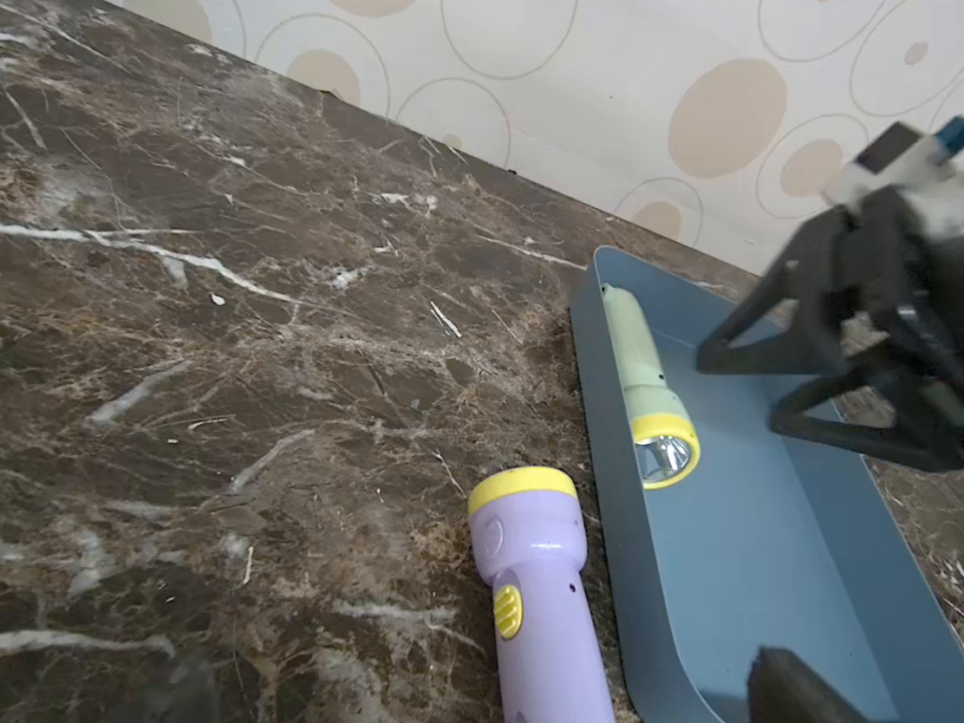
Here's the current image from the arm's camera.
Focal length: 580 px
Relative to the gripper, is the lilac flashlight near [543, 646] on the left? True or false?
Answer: False.
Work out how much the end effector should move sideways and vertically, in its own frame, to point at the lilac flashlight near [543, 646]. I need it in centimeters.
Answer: The alignment correction needed for the lilac flashlight near [543, 646] in the tool frame is 2.1 cm to the right and 8.3 cm down.
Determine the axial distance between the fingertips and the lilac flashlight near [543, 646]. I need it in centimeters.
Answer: The forward offset of the lilac flashlight near [543, 646] from the gripper's fingertips along the tool axis is 7.2 cm.
